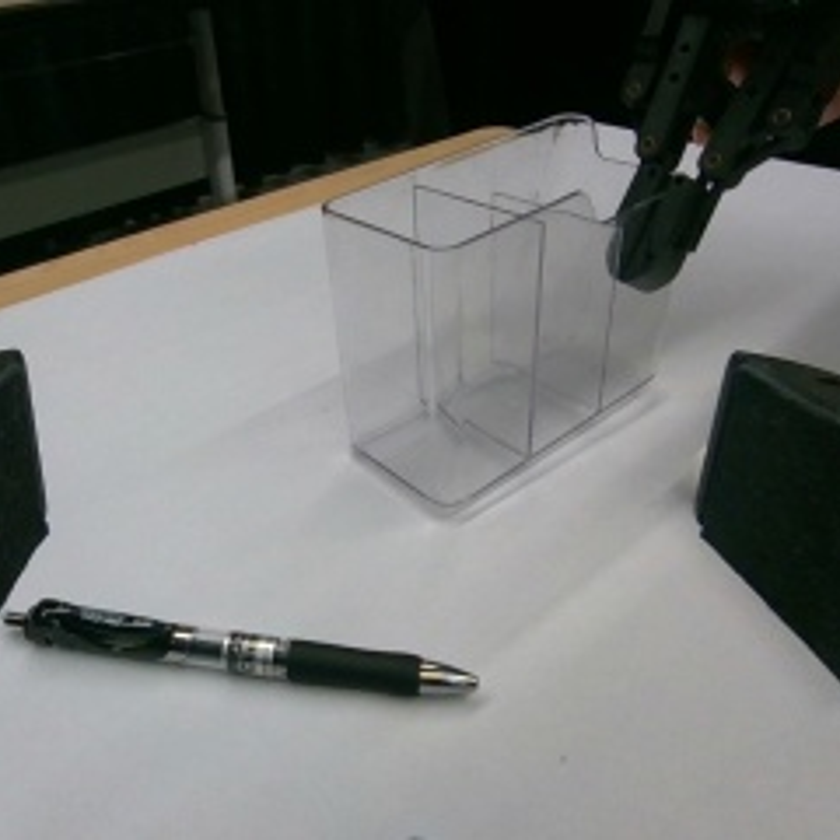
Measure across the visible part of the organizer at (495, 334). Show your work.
True size: about 11.5 cm
Opposite edges: (441, 163), (546, 448)
Size in pixels = sqrt((546 - 441)^2 + (448 - 163)^2) = 304 px
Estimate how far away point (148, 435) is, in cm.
33.5
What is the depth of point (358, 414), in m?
0.295
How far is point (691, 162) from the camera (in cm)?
54.8
